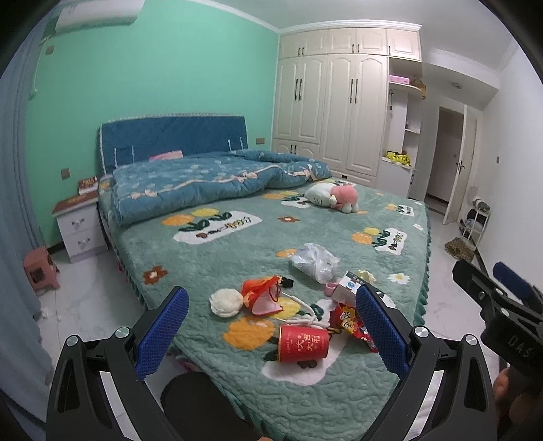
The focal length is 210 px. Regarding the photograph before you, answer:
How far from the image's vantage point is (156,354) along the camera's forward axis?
7.3cm

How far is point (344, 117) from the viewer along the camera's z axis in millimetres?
2178

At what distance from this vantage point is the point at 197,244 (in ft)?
2.09

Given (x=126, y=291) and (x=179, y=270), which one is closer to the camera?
(x=179, y=270)

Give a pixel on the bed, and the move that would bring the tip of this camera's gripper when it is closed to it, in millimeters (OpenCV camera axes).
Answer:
[237,244], offset (-104, 2, 523)

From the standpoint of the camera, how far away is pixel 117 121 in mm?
1297

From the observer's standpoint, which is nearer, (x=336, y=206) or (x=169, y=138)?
(x=336, y=206)

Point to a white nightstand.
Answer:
(80, 227)

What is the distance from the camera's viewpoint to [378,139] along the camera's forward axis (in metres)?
2.02

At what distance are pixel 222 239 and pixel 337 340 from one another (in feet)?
1.56

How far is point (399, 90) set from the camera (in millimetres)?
1751

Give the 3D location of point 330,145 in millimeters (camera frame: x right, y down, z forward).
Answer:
(767, -1133, 2454)

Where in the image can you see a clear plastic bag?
(315, 259)

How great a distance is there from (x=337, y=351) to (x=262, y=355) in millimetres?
134

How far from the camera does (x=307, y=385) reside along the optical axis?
0.26m

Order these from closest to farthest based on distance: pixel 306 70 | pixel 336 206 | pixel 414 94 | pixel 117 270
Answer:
pixel 336 206, pixel 117 270, pixel 414 94, pixel 306 70

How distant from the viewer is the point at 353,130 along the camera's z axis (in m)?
2.18

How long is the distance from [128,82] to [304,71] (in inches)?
87.33

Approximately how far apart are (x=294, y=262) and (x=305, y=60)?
296.0 centimetres

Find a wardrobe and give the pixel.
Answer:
(332, 108)

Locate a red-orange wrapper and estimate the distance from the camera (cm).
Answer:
(263, 294), 41.3 cm

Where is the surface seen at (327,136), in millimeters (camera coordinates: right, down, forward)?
(737, -1254, 2426)

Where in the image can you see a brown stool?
[38, 269]
